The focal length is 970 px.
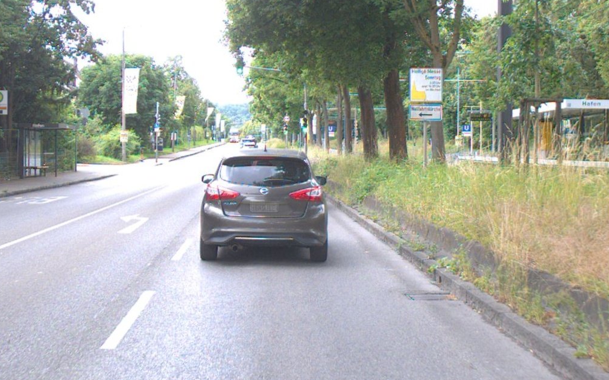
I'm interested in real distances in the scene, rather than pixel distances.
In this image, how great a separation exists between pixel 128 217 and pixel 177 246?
598 centimetres

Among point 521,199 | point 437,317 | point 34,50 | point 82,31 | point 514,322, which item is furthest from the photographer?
point 34,50

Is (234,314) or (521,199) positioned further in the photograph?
(521,199)

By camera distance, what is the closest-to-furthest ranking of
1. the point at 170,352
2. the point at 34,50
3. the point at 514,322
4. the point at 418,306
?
the point at 170,352
the point at 514,322
the point at 418,306
the point at 34,50

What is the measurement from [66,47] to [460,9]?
25173 mm

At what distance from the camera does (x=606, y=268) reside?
312 inches

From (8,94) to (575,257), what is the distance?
32742 mm

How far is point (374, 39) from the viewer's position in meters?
30.2

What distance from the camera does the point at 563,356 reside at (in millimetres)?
7084

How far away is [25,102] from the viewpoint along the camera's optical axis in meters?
46.2

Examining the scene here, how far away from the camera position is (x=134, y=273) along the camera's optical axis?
11.8 metres

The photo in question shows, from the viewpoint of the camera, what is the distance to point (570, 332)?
742 cm

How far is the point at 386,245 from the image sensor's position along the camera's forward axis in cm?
1592

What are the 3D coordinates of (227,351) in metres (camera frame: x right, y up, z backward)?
(-0.59, -1.16, -7.40)

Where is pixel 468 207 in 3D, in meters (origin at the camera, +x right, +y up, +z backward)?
(2.17, -0.22, -13.00)

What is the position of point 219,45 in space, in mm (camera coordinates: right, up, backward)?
(-2989, 4827, -33824)

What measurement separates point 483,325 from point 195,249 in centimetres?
698

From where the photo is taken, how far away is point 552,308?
861cm

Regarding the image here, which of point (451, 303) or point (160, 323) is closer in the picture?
point (160, 323)

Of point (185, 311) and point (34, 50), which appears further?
point (34, 50)

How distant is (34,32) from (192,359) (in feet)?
118

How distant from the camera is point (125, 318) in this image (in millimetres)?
8638

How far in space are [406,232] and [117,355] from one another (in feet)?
30.8
